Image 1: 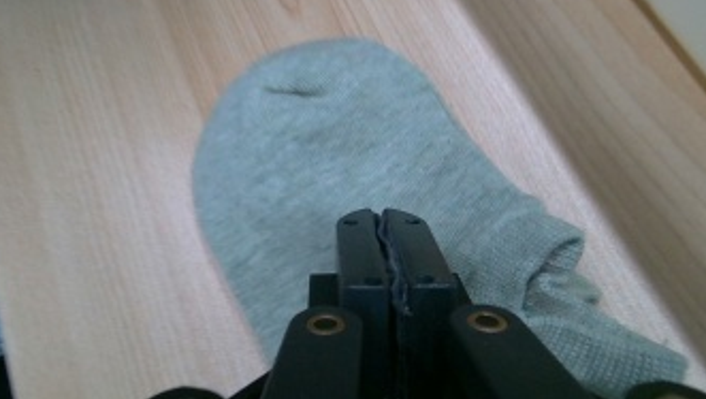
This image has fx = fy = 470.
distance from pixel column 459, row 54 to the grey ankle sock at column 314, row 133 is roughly 5 centimeters
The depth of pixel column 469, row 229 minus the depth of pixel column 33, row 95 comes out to -6 centimeters.
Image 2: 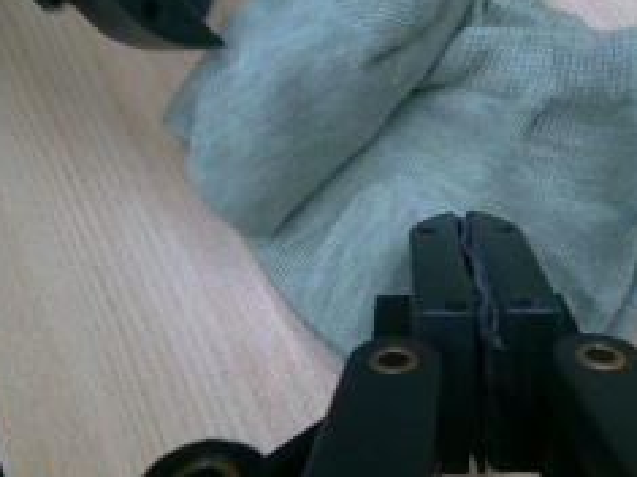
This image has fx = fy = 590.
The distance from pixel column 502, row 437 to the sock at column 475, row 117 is 5 centimeters.
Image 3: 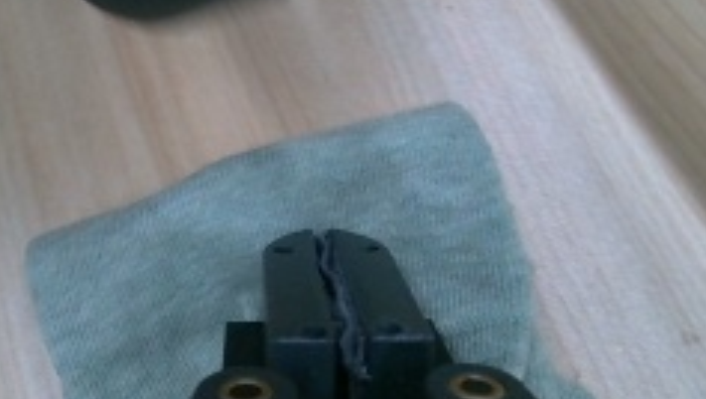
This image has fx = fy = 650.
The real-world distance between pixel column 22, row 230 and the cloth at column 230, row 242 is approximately 5 centimeters.
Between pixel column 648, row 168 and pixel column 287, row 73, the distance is 7 centimeters.
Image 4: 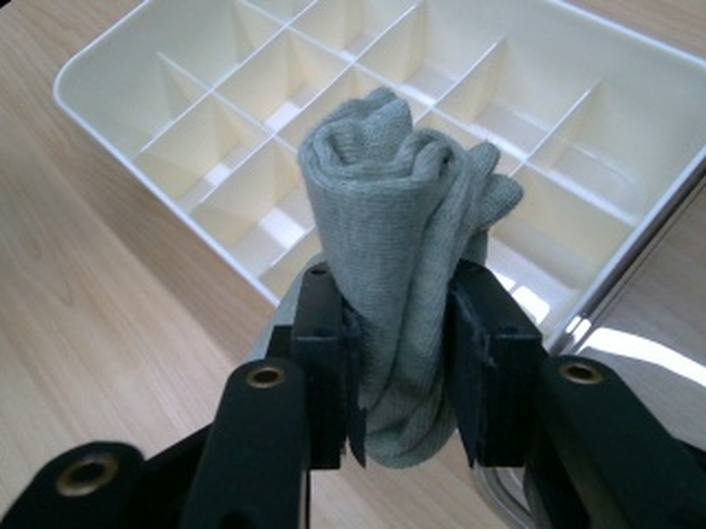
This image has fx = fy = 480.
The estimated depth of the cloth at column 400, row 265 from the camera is 8 centimeters.
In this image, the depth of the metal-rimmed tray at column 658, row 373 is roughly 23 centimeters.
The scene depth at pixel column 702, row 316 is 23 centimeters.
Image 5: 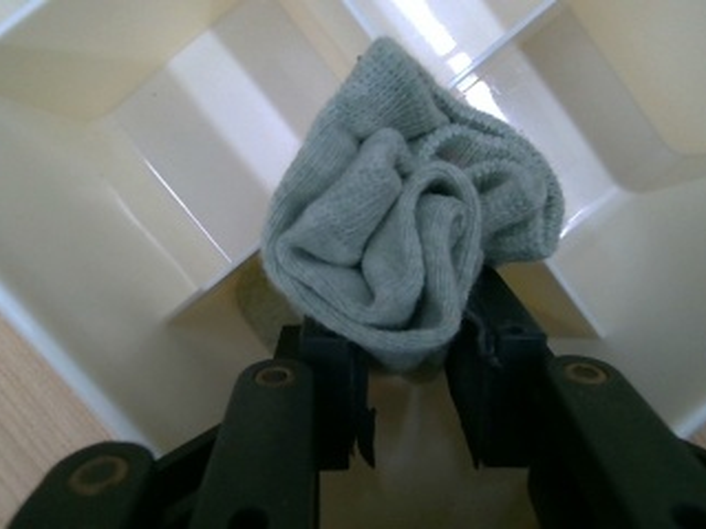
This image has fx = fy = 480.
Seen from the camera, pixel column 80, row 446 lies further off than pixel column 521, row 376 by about 7 centimeters.
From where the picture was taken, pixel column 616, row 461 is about 5 centimeters away.
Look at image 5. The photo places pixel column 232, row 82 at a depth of 13 centimeters.
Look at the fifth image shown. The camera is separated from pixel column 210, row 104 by 13 centimeters.
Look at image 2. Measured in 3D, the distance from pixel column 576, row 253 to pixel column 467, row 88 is 3 centimeters.
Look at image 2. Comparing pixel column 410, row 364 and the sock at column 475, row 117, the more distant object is the sock at column 475, row 117.
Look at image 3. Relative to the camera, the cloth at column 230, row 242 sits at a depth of 11 centimeters.
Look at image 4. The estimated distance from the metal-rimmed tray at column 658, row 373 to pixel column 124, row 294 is 30 centimeters.
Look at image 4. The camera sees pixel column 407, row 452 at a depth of 10 centimeters.
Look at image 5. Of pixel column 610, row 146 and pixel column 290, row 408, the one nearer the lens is pixel column 290, row 408.
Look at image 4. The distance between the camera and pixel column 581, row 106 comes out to 25 centimeters.
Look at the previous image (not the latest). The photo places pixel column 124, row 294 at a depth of 30 centimeters.
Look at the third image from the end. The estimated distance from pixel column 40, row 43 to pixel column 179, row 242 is 7 centimeters.
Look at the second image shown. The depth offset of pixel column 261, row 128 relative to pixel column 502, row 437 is 3 centimeters.
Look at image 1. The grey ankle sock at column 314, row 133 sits 14 centimeters from the camera.
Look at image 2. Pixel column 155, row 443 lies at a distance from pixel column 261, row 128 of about 7 centimeters.
